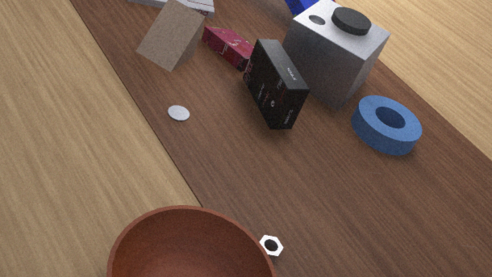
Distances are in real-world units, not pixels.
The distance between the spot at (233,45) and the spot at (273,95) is 9.7 cm.
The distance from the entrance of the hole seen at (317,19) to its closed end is 0.5 cm.
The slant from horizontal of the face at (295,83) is 0°.
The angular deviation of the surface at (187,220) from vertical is 28°.
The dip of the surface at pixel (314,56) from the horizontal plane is 90°.
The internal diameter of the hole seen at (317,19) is 1.8 cm.
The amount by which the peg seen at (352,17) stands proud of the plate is 0.8 cm.
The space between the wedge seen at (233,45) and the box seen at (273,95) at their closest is 1.0 cm.
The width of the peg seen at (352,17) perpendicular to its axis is 4.1 cm.
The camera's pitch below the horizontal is 40°.
